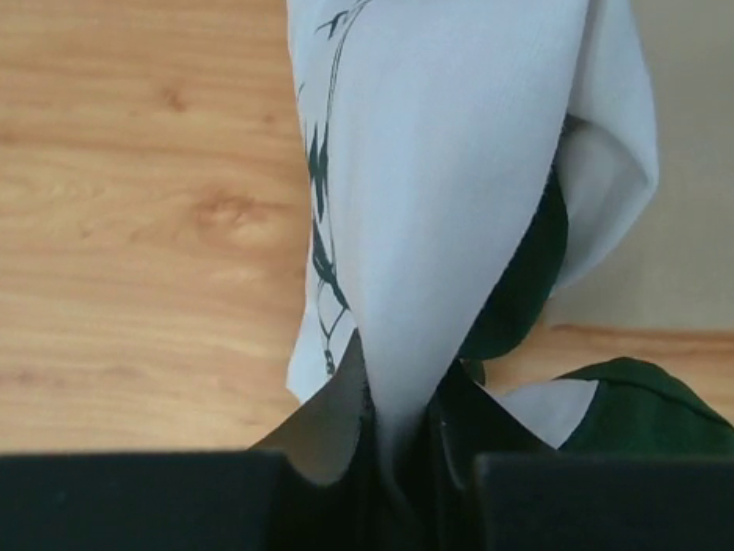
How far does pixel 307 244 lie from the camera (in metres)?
0.353

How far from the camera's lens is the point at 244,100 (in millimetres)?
351

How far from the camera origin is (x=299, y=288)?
0.356m

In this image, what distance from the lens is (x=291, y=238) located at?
0.354 m

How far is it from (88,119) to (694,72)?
33.6 centimetres

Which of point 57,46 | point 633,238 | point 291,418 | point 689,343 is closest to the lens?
point 291,418

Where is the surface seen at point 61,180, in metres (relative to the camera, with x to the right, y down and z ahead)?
(-0.179, -0.056, 0.366)

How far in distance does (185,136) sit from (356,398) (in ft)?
0.967

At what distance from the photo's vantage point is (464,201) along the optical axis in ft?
0.323

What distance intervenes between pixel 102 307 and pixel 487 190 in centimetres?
32.5

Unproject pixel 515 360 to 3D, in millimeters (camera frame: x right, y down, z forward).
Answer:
(86, 49, 345)

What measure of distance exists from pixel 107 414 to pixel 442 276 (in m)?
0.331

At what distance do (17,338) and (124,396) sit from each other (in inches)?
2.88

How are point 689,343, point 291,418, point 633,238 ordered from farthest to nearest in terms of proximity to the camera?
point 689,343, point 633,238, point 291,418

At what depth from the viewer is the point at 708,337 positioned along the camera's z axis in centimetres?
33.2

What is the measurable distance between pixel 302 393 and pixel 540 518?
32.6cm

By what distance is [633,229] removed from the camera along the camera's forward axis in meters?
0.299

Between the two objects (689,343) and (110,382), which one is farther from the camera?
(110,382)

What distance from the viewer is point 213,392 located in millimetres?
366

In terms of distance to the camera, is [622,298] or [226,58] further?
[226,58]

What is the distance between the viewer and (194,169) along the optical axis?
35.7cm

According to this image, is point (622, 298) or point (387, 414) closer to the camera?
point (387, 414)

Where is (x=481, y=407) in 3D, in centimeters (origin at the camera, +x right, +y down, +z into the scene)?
(1.8, 2.0, 9.4)
